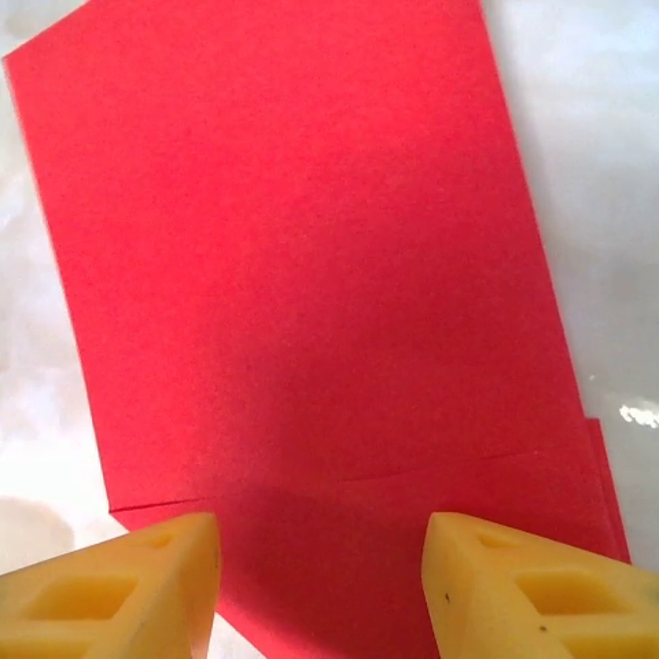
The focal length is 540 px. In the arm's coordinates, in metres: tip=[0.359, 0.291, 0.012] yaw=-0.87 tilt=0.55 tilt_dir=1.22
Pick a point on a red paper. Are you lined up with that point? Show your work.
Red paper: pixel (284, 191)
Spot straight below the gripper: (333, 531)
Gap right in the image ≈ -0.008 m
Gap up in the image ≈ 0.062 m
Image right, in the arm's axes = (cos(yaw), sin(yaw)) = (cos(-0.87), sin(-0.87)) = (0.645, -0.764)
Image up, in the arm's axes = (-sin(yaw), cos(yaw)) = (0.764, 0.645)
Move = gap right × image right + gap up × image up = -0.008 × (0.645, -0.764) + 0.062 × (0.764, 0.645) = (0.042, 0.046) m
Goal = tip + move = (0.359, 0.291) + (0.042, 0.046) = (0.401, 0.337) m
Distance to move = √(0.042² + 0.046²) = 0.062 m
Lined up (within 0.02 m)? 0.062 ≥ 0.02, so no
